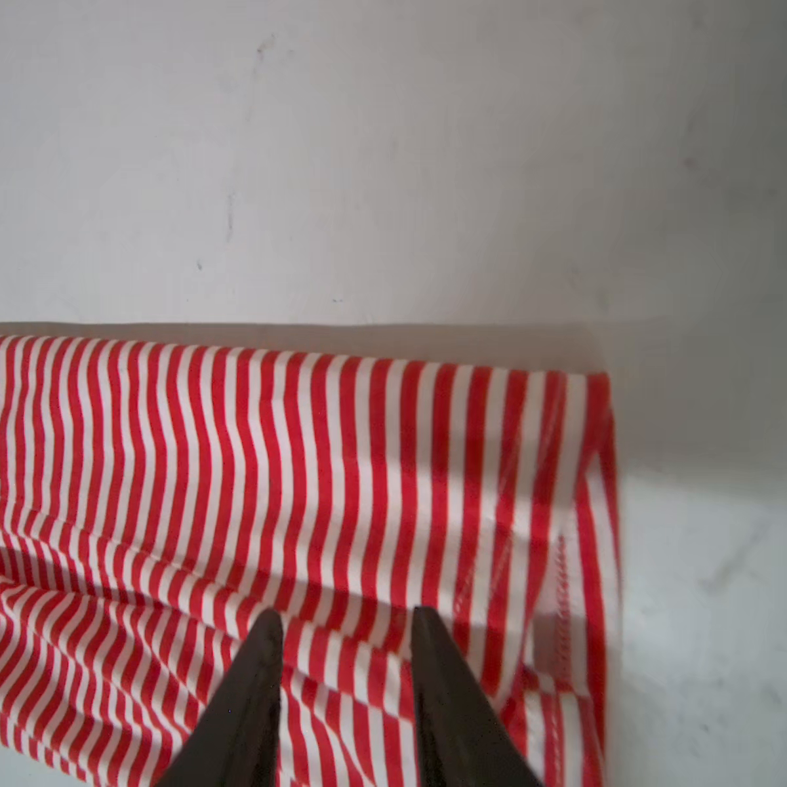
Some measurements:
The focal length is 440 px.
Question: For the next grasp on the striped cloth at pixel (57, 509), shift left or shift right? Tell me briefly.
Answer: Left, judging by the image.

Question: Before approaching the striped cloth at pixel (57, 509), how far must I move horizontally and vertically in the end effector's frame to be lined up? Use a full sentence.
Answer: The gripper should go 119 mm to the left and 40 mm down.

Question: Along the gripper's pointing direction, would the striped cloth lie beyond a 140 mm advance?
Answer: no

